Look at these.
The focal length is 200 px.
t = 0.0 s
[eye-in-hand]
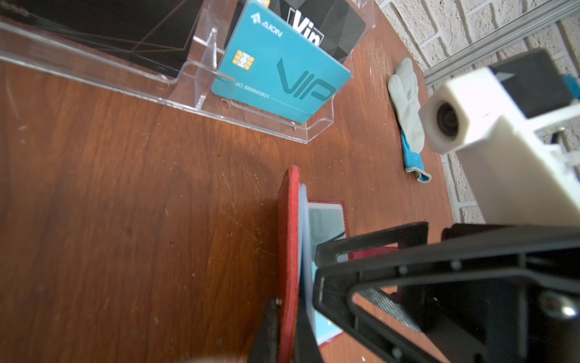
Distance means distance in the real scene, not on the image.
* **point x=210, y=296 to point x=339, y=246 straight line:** 8.7 cm.
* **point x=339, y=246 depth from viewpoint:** 14.2 cm.
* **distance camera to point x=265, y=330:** 7.1 cm.
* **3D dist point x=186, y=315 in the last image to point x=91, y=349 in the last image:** 3.5 cm.
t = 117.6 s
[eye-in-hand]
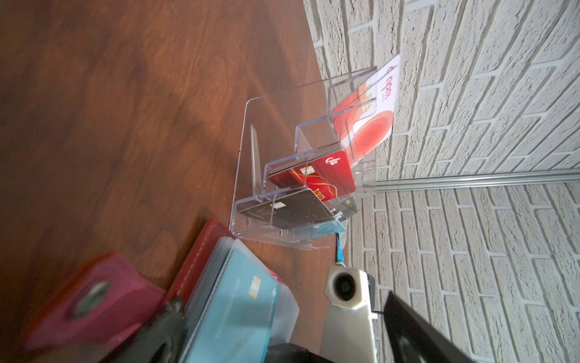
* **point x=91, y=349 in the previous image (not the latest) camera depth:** 7.8 cm.
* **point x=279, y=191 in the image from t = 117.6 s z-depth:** 13.7 cm.
